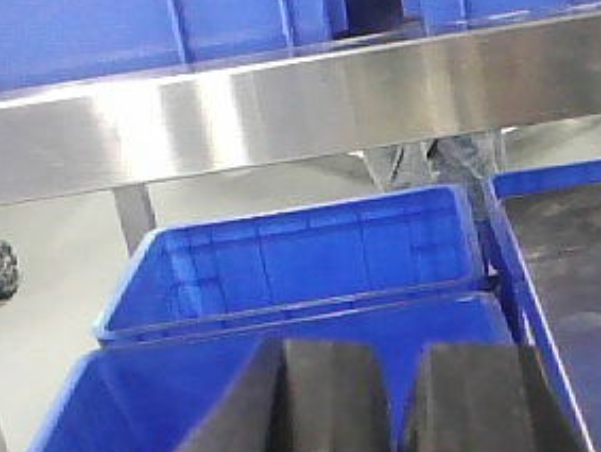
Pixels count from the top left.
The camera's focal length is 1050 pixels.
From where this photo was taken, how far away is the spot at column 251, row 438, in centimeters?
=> 9.9 cm.
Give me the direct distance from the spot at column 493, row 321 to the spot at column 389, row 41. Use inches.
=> 20.4 in.
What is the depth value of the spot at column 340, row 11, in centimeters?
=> 65.0 cm.
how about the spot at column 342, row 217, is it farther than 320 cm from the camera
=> No.
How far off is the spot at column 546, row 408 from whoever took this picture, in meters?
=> 0.110 m.
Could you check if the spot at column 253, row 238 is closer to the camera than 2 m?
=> Yes.
